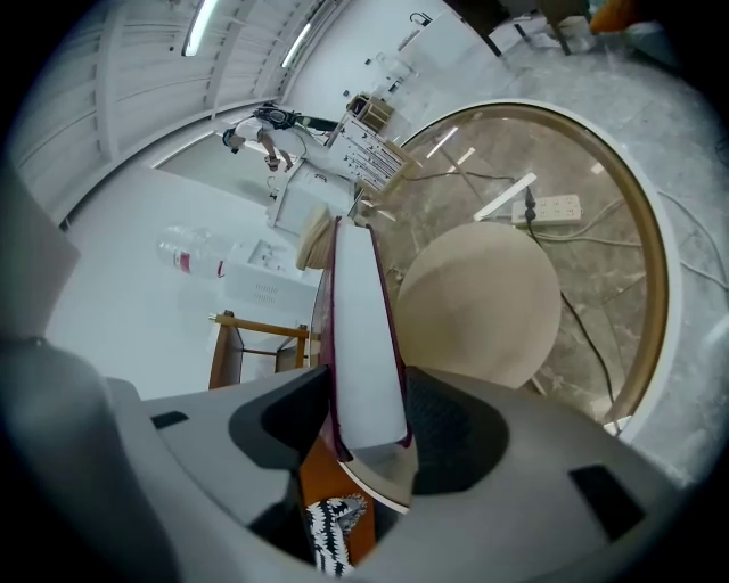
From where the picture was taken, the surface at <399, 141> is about 156 centimeters away.
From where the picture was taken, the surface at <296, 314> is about 105 centimeters away.
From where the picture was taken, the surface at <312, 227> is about 31 centimeters away.
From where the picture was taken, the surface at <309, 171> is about 137 centimeters away.
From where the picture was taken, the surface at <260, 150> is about 213 centimeters away.
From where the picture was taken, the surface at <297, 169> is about 129 centimeters away.
